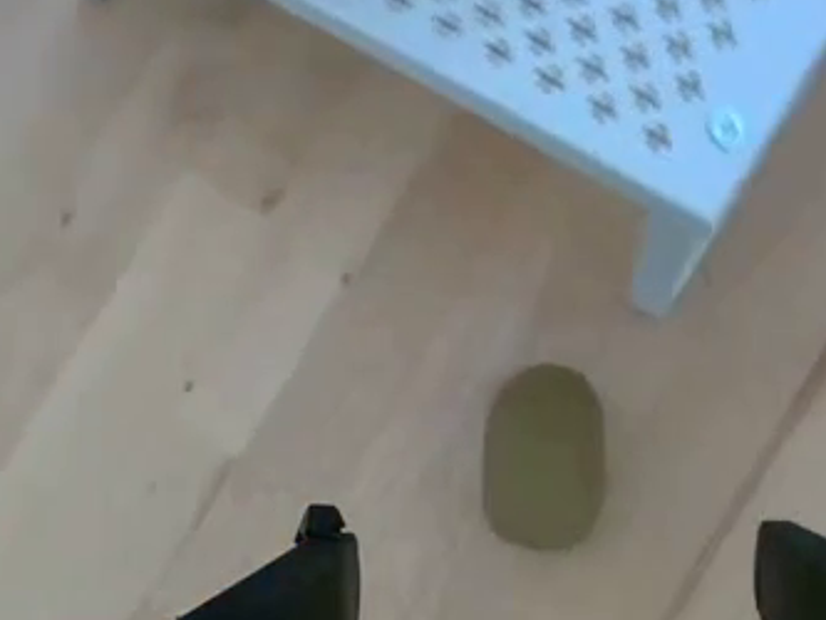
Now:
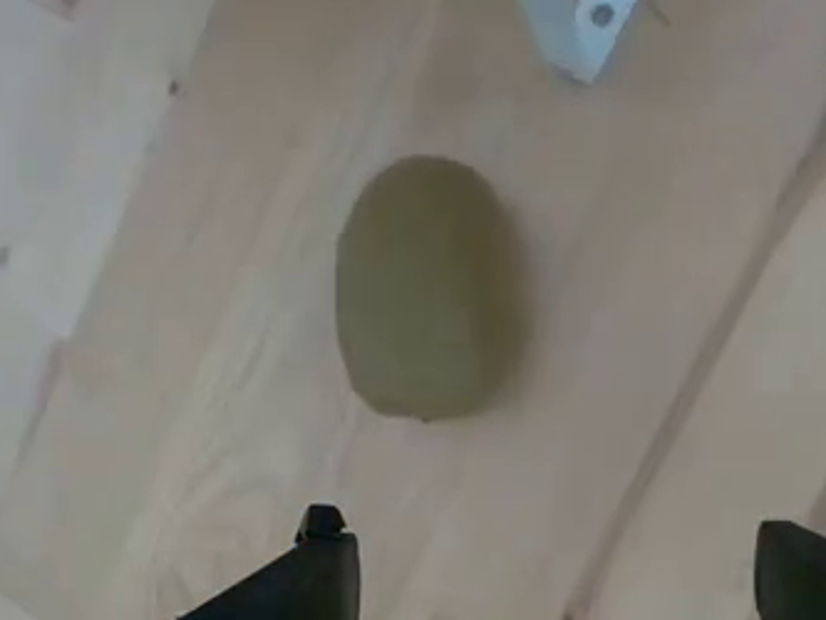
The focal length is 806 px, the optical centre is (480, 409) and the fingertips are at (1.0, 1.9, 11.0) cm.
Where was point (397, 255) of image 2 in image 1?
[531, 428]
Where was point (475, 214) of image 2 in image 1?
[584, 406]
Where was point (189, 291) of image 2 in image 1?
[342, 433]
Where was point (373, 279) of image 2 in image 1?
[506, 447]
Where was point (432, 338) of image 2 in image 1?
[548, 494]
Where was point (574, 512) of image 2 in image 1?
out of view
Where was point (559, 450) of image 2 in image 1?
[622, 577]
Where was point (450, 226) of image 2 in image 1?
[568, 412]
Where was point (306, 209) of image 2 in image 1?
[445, 384]
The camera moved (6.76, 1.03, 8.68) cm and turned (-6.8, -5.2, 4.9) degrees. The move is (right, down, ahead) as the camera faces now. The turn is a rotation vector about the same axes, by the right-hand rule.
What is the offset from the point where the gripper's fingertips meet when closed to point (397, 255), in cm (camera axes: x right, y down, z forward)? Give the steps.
In image 1: (531, 428)
Lens distortion: small
Without the rotation = (531, 428) rotated by (6.8, 5.2, -4.9) degrees = (603, 324)
Disparity in x = 603 − 397 = 206 px
Pixels from centre = 603 − 480 = 123 px
Depth = (focal length × move right − pixels from centre × move ahead) ÷ disparity = (806 × 6.76 − 123 × 8.68) ÷ 206 = (5448.56 − 1067.64) ÷ 206 = 4380.92 ÷ 206 = 21.3 cm
Right of the camera = (x − centre x) × depth ÷ focal length = (397 − 480) × 21.3 ÷ 806 = -2.2 cm
Down from the camera = (y − centre y) × depth ÷ focal length = (255 − 409) × 21.3 ÷ 806 = -4.1 cm
Offset = (right, down, depth) − fingertips = (-2.2, -4.1, 21.3) − (1.0, 1.9, 11.0) = (-3.2, -6.0, 10.3) cm
Would the fingertips close on that exact spot? no
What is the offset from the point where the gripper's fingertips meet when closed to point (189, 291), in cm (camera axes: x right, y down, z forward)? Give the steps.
In image 1: (342, 433)
Lens distortion: small
Without the rotation = (342, 433) rotated by (6.8, 5.2, -4.9) degrees = (415, 346)
Disparity in x = 415 − 189 = 226 px
Pixels from centre = 415 − 480 = -65 px
Depth = (focal length × move right − pixels from centre × move ahead) ÷ disparity = (806 × 6.76 − (-65) × 8.68) ÷ 226 = (5448.56 − (-564.2)) ÷ 226 = 6012.76 ÷ 226 = 26.6 cm
Right of the camera = (x − centre x) × depth ÷ focal length = (189 − 480) × 26.6 ÷ 806 = -9.6 cm
Down from the camera = (y − centre y) × depth ÷ focal length = (291 − 409) × 26.6 ÷ 806 = -3.9 cm
Offset = (right, down, depth) − fingertips = (-9.6, -3.9, 26.6) − (1.0, 1.9, 11.0) = (-10.6, -5.8, 15.6) cm
Would the fingertips close on that exact spot? no
